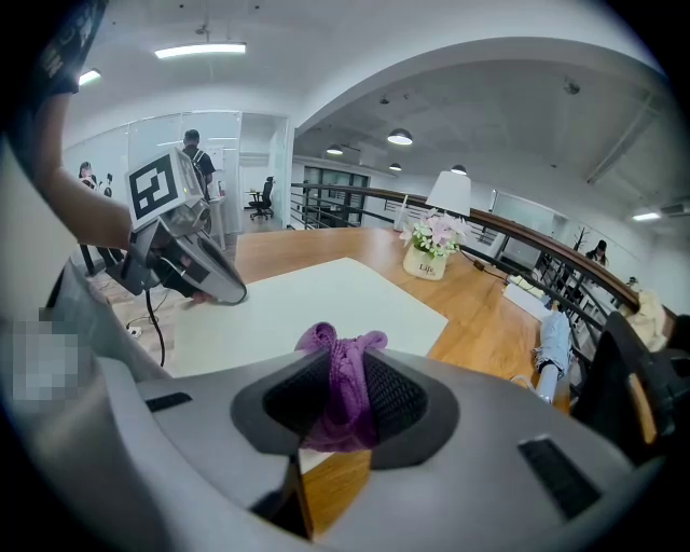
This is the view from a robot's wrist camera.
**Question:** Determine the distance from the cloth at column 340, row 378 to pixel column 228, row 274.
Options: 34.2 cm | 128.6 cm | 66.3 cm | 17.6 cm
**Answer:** 17.6 cm

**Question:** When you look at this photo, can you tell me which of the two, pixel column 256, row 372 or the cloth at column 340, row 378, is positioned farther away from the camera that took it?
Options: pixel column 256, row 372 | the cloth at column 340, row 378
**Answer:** the cloth at column 340, row 378

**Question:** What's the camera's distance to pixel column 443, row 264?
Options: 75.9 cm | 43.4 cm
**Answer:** 43.4 cm

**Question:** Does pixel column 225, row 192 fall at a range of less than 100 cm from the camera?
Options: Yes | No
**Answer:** No

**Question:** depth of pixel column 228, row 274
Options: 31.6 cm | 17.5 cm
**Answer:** 17.5 cm

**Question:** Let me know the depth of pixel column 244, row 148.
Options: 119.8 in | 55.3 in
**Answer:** 119.8 in

